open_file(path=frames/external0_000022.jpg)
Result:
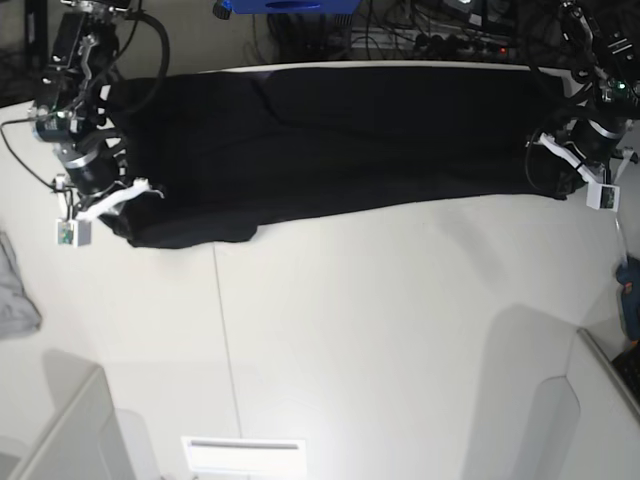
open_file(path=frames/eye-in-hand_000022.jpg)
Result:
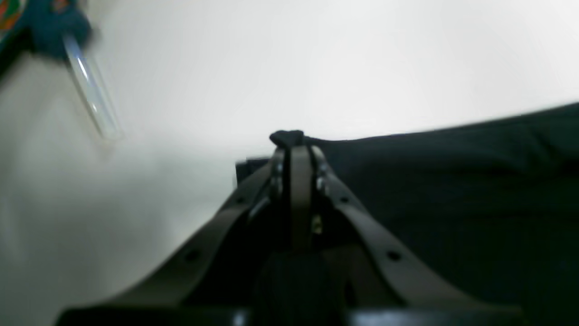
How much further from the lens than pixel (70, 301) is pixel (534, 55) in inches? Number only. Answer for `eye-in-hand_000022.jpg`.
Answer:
1.3
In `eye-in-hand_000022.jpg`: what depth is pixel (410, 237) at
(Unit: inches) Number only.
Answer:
7.4
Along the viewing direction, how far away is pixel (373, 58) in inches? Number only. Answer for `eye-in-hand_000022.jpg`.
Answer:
9.2
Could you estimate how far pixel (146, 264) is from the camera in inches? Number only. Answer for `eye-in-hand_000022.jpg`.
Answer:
8.1
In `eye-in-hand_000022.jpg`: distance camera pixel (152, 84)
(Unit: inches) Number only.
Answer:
8.9
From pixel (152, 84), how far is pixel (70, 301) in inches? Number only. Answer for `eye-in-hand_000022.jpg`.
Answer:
7.7
